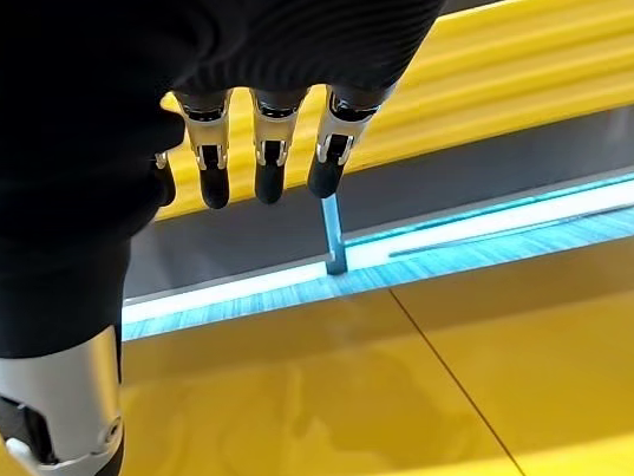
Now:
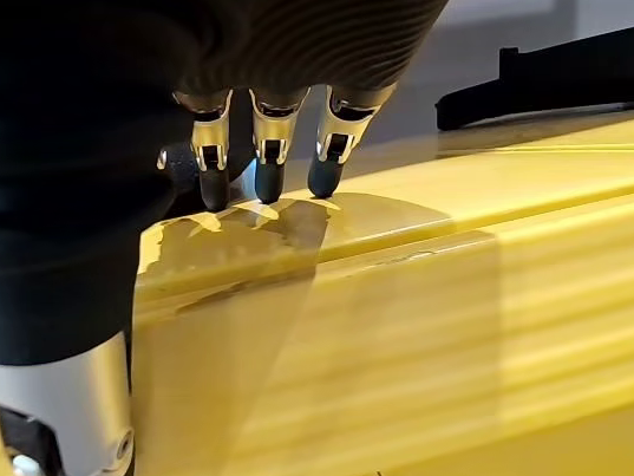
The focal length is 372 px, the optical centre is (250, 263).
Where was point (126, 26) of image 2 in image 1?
on the gripper
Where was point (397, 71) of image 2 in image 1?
on the gripper
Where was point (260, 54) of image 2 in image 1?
on the gripper
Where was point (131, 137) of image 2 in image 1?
on the gripper
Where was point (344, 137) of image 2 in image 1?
on the gripper
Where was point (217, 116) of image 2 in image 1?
on the gripper
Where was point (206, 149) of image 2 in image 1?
on the gripper
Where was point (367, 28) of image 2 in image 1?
on the gripper
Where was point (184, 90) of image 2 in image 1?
on the gripper
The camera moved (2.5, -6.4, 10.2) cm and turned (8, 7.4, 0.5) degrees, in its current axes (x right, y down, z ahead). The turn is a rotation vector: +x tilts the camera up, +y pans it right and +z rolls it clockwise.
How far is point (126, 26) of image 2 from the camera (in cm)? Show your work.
In image 1: it moves with the camera, so can't triangulate
Estimated depth ≈ 4.5 cm
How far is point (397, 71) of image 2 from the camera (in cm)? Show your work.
In image 1: it moves with the camera, so can't triangulate
Estimated depth ≈ 8.9 cm
